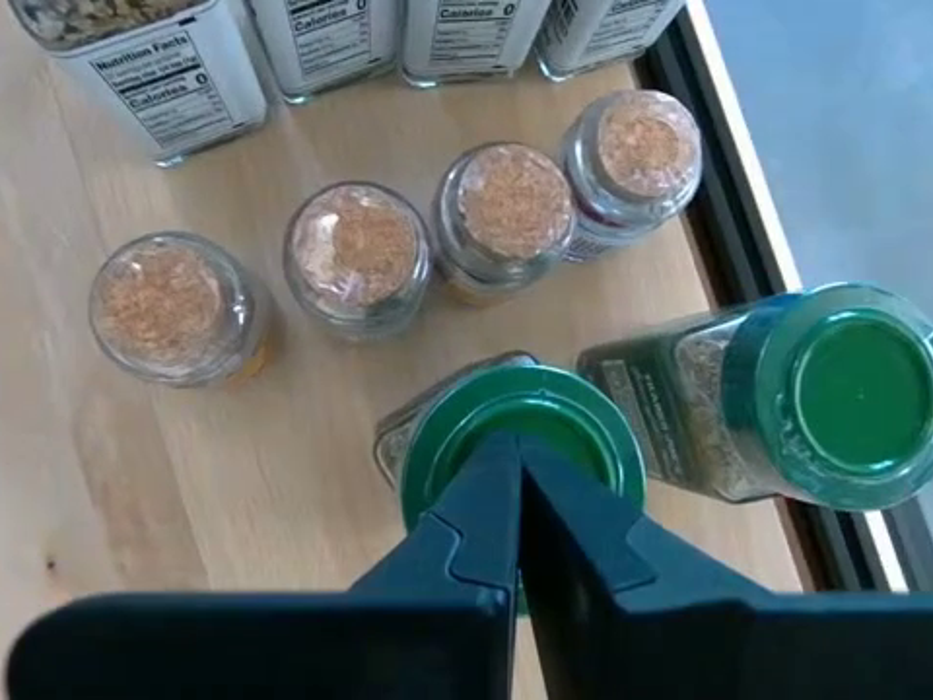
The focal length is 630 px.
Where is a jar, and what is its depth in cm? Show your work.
Pixel: (784, 395)
Edges: (751, 305), (799, 499)
Apparent size = √((799 - 751)² + (499 - 305)²) = 200 px
Physical size ≈ 4.0 cm
Distance from the camera = focal length × physical size / apparent size = 630 × 4.0 / 200 = 12.6 cm
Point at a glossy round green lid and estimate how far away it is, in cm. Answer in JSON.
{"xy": [533, 399], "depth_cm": 10.9}
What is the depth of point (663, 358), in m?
0.15
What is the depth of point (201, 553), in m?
0.20
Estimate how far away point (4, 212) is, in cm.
24.5
